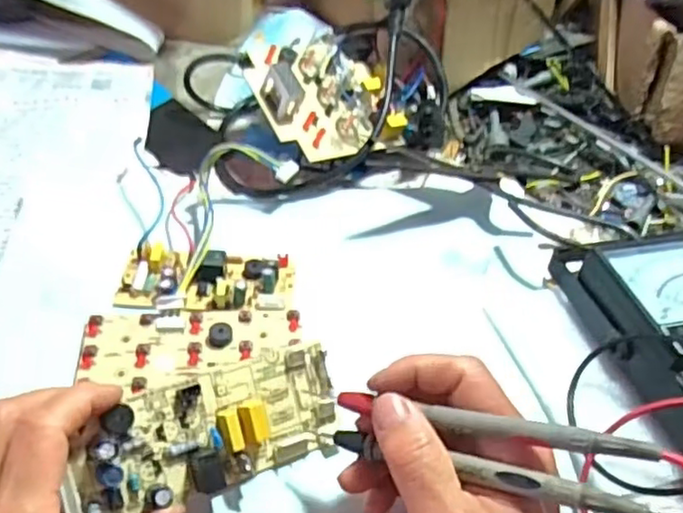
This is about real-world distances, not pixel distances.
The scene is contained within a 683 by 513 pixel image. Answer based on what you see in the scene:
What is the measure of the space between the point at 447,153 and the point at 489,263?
125 millimetres

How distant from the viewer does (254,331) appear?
1.286 ft

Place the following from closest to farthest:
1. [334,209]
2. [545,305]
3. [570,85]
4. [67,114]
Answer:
[545,305], [334,209], [67,114], [570,85]

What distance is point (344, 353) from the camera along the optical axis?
38.3 centimetres

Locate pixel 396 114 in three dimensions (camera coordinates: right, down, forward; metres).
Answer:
(0.042, -0.109, 0.507)

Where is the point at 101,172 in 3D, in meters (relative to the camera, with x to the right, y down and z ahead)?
(-0.181, -0.063, 0.489)

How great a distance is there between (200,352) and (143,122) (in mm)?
246

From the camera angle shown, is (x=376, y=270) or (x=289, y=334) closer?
(x=289, y=334)

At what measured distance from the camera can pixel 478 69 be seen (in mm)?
581

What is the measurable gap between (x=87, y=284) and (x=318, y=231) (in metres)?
0.158

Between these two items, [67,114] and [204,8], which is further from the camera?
[204,8]

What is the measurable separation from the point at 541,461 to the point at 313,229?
0.247 m

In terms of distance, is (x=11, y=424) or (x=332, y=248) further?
(x=332, y=248)

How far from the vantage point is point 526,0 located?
1.838ft

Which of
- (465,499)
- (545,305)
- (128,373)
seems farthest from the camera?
(545,305)

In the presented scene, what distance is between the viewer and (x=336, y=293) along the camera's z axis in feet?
1.380

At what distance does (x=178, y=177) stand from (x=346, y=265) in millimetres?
161

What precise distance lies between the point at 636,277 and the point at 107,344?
1.009 ft

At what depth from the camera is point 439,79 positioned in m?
0.526

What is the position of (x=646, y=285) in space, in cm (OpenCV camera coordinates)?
(17.4, 1.7, 37.8)

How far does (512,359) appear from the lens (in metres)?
0.385

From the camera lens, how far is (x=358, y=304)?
0.414 meters

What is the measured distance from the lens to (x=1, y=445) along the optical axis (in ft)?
0.822
